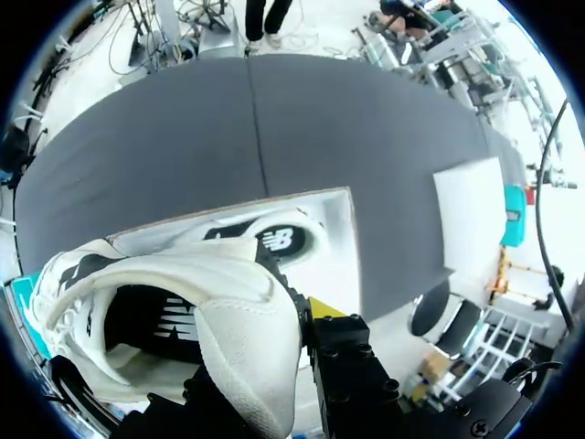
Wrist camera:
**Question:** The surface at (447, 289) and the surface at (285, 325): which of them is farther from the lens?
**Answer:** The surface at (447, 289).

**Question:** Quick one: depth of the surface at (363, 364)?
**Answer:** 6.1 centimeters.

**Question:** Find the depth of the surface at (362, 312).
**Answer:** 40.9 centimeters.

